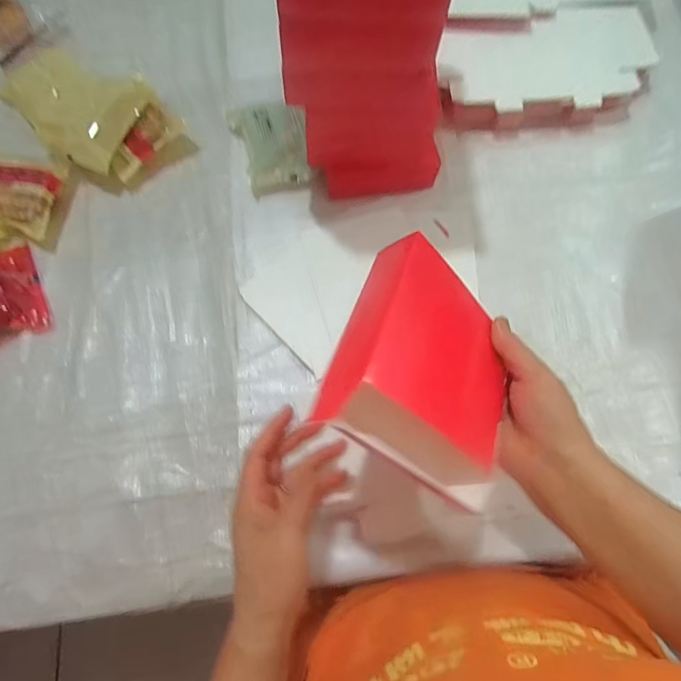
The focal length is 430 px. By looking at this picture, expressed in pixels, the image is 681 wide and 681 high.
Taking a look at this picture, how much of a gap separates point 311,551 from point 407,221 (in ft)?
1.25

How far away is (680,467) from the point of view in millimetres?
435

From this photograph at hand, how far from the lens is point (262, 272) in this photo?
1.648ft

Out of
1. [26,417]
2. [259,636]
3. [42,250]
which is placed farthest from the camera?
[42,250]

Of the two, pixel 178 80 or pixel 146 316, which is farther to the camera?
pixel 178 80

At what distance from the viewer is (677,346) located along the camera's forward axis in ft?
1.60

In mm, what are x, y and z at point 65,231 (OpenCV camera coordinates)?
(-315, -122, 504)

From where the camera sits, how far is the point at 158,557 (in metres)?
0.40

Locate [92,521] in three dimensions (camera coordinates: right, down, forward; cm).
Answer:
(-24.6, 18.0, 41.1)

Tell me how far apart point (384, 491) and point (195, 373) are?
0.23 meters

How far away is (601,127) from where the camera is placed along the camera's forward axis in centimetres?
58.8

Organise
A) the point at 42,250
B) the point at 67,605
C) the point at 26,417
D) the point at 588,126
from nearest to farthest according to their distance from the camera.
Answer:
the point at 67,605 < the point at 26,417 < the point at 42,250 < the point at 588,126

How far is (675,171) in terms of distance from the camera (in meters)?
0.56

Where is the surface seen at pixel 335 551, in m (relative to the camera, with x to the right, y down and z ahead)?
(-0.005, 0.201, 0.393)

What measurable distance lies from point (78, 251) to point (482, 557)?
53.9cm

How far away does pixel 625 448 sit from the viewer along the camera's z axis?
1.451 ft

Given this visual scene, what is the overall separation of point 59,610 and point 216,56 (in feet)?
2.20

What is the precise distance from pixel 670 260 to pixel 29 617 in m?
0.78

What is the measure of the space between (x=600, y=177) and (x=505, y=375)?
365 millimetres

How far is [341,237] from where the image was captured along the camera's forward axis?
51.2cm

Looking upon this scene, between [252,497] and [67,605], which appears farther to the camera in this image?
[67,605]

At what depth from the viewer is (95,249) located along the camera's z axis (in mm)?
506
